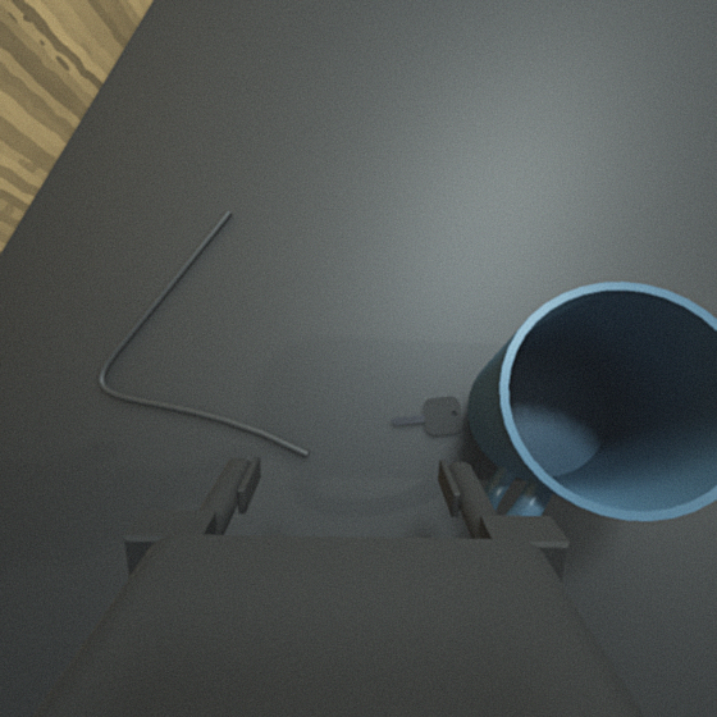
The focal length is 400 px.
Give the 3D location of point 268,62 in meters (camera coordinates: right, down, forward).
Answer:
(-0.075, -0.245, 0.333)

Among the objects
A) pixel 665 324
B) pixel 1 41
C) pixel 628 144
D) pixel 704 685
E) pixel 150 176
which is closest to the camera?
pixel 665 324

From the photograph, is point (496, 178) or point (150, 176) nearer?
point (496, 178)

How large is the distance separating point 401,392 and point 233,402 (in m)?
0.118

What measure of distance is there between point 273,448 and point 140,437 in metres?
0.101

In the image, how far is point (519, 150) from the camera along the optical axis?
0.284 metres

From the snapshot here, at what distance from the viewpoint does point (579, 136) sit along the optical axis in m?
0.279

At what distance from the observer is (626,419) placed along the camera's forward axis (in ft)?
0.713

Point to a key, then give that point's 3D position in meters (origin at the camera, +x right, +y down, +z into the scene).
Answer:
[437,416], at (0.050, 0.037, 0.257)

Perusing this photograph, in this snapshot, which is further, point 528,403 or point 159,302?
point 159,302

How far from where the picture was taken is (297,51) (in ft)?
1.084

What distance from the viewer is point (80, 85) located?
462mm

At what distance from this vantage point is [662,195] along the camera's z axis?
26.3cm

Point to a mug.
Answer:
(603,405)

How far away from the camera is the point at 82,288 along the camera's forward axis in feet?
1.056

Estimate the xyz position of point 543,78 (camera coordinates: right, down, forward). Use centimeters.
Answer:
(13.4, -20.2, 29.1)

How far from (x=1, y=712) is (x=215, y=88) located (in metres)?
0.483

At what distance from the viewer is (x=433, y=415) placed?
25.8cm

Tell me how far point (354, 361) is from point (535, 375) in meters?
0.117
